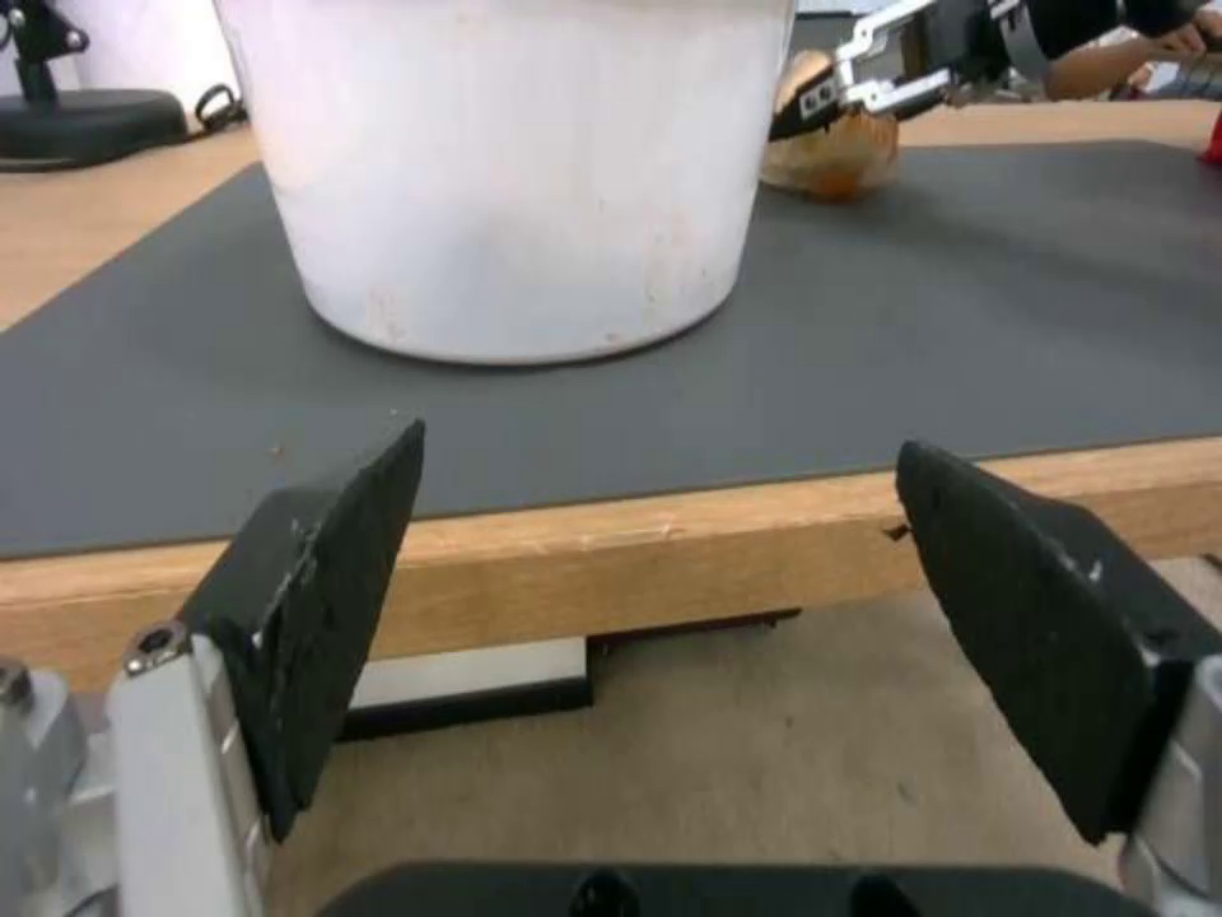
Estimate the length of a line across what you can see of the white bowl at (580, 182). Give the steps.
Actual size ≈ 17.5 cm
Opposite edges: (270, 182), (756, 182)
Apparent size = 756 − 270 = 486 px
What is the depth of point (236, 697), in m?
0.075
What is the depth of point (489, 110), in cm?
17.1
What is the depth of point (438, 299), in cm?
20.2
